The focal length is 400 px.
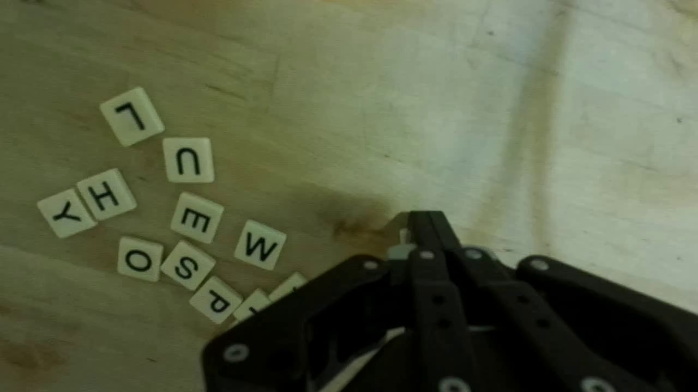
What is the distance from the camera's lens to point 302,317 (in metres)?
0.10

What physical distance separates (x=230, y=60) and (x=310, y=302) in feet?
0.34

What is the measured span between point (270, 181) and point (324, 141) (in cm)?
2.9

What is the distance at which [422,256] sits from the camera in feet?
0.41

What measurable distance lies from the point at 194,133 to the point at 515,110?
0.13 meters

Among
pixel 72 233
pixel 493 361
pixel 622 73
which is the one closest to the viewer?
pixel 493 361

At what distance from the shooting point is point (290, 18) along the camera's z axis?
0.490ft

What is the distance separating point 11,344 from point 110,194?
4.32 inches

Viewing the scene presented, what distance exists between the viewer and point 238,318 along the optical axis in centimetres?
19.0

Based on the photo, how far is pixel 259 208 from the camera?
17.5 centimetres

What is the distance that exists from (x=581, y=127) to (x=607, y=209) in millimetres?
39

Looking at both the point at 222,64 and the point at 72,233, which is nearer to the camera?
the point at 222,64

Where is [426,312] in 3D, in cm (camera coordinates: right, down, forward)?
(1.7, 2.6, 9.2)

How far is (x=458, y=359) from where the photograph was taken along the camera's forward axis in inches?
2.95

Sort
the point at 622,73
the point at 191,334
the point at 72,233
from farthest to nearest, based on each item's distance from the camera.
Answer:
the point at 191,334, the point at 72,233, the point at 622,73

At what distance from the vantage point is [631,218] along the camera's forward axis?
17.2 cm

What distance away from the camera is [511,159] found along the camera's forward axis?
6.49 inches

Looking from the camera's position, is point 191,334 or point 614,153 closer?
point 614,153

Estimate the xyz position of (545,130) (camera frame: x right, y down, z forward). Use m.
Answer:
(0.077, -0.027, 0.160)

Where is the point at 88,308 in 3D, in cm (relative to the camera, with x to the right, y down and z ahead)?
(-12.8, 5.4, 19.5)

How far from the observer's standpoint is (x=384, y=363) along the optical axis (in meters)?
0.09

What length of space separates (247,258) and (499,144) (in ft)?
0.39
